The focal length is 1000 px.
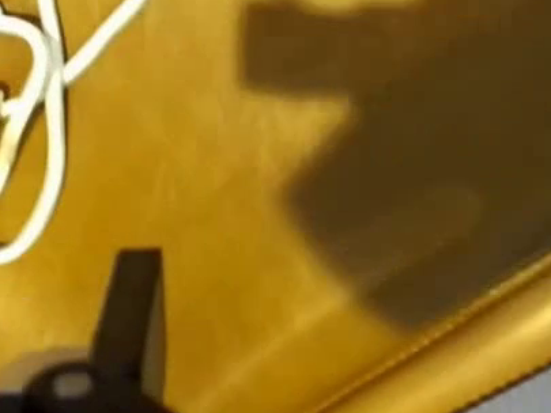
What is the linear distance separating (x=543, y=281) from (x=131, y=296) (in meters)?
0.283

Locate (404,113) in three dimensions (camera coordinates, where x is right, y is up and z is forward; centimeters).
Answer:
(5.0, 3.6, 38.9)

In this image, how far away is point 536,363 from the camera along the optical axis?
39.4 centimetres

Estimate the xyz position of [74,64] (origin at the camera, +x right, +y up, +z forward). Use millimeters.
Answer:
(-81, 57, 396)

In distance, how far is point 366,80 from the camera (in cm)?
38.7

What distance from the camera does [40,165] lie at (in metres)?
0.410

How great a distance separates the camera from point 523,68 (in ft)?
1.240

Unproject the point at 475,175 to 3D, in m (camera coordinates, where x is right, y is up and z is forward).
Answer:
(0.078, 0.012, 0.390)

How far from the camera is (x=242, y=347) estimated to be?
16.57 inches

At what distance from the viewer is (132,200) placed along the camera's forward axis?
41.1cm

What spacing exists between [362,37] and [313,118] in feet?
0.122

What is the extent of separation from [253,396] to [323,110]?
4.94 inches

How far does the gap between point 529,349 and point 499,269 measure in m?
0.033

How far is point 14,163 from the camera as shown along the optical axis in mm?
411

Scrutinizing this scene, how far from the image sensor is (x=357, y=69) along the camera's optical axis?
1.269 ft

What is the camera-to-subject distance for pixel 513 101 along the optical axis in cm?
38.1

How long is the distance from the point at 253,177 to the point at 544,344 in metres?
0.132

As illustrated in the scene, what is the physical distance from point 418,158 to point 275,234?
6.6 centimetres
